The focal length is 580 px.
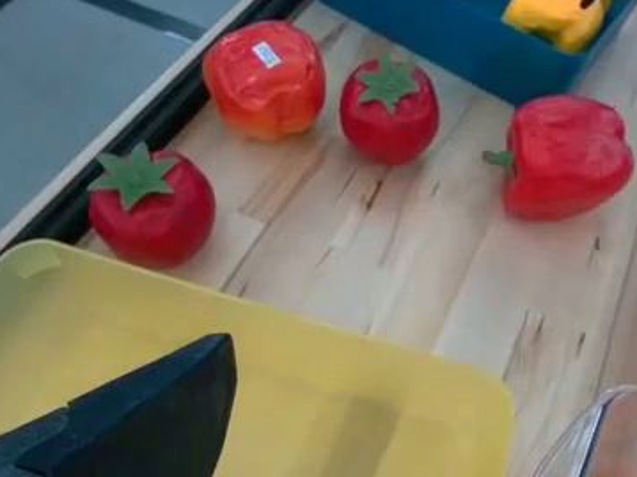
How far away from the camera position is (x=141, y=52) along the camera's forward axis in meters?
1.71

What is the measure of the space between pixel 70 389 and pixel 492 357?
9.30 inches

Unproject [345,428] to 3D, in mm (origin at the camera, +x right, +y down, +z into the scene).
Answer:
(15, 104, 310)

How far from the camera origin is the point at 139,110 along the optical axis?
418 mm

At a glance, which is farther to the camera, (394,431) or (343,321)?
(343,321)

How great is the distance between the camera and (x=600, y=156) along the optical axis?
0.33m

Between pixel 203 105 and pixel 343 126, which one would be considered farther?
pixel 203 105

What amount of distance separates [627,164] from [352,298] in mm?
190

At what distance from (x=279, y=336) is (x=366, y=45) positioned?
0.29 m

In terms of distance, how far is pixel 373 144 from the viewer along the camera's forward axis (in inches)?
14.84

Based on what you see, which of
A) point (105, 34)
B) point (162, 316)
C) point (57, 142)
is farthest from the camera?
point (105, 34)

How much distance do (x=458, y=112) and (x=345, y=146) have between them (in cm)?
9.6

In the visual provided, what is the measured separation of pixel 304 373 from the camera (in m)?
0.32

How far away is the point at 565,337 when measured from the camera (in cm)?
33.6

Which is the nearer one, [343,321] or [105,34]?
[343,321]

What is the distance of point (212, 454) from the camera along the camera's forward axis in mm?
98

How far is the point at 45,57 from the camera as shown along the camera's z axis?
5.588 feet

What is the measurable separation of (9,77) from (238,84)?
5.011 feet

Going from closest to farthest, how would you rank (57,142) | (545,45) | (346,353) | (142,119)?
1. (346,353)
2. (545,45)
3. (142,119)
4. (57,142)

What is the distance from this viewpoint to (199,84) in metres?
0.43

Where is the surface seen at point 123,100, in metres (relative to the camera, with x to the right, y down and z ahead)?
(-0.508, -0.363, 1.608)

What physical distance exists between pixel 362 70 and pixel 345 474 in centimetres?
25.0

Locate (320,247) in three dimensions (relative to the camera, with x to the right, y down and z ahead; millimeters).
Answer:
(2, 6, 375)
